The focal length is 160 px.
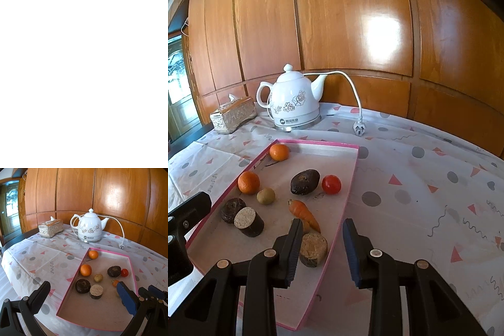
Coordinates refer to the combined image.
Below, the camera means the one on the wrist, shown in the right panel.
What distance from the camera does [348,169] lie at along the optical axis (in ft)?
0.954

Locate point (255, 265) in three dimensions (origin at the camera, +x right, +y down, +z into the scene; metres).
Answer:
(-0.038, 0.046, 0.059)

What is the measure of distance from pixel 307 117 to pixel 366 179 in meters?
0.274

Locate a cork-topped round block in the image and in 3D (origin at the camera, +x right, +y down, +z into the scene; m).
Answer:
(313, 248), at (-0.023, 0.084, 0.150)

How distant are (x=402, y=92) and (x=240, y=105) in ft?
1.900

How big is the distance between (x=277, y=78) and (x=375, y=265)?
0.719 meters

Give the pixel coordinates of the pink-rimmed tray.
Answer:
[349,181]

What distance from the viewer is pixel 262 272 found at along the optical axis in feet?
0.181

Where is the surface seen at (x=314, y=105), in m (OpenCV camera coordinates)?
(-0.061, -0.184, 0.440)

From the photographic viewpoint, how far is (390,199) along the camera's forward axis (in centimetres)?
23.9

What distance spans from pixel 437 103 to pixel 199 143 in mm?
863

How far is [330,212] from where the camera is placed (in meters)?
0.218

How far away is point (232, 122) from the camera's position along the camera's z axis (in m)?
0.497

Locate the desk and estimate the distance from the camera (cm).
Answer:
[429,168], 30.5 cm

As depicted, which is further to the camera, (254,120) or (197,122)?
(197,122)

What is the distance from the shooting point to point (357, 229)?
0.197m

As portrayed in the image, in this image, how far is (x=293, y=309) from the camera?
112mm

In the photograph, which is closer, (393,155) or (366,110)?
(393,155)

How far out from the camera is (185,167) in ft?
1.110

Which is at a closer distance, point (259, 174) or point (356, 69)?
point (259, 174)
